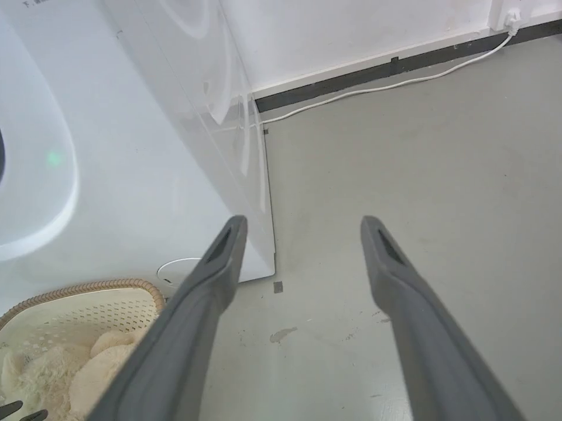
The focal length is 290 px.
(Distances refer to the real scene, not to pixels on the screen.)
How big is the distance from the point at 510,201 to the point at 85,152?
0.630 metres

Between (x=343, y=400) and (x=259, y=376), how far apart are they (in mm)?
129

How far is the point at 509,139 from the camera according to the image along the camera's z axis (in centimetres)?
56.4

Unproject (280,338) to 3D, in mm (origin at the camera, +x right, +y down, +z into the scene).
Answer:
(-1, 205, 458)

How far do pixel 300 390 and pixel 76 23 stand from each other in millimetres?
468

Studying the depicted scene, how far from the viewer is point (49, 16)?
0.582ft

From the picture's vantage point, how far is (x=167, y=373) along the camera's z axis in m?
0.058

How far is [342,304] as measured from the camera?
46.4cm

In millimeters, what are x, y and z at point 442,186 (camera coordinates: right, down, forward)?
(316, -46, 543)

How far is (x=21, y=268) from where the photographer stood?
39.5 centimetres

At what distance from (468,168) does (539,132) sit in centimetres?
18.1

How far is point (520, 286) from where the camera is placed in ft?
1.341

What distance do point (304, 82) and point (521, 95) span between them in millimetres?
527

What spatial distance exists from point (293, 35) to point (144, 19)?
1.821 feet

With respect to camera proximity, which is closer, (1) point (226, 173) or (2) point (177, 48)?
(2) point (177, 48)

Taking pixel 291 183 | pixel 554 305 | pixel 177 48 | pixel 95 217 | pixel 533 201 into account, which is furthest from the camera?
pixel 291 183

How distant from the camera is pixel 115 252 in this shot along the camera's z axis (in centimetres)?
38.6

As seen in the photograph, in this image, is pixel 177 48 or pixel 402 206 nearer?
pixel 177 48

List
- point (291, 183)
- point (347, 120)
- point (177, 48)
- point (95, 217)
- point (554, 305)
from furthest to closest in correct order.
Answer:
point (347, 120)
point (291, 183)
point (554, 305)
point (95, 217)
point (177, 48)

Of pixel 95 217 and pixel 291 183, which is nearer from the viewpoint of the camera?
pixel 95 217

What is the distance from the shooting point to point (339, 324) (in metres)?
0.448

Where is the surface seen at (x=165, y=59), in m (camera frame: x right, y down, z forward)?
(-0.101, -0.132, 0.251)

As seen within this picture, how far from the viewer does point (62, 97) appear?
8.61 inches
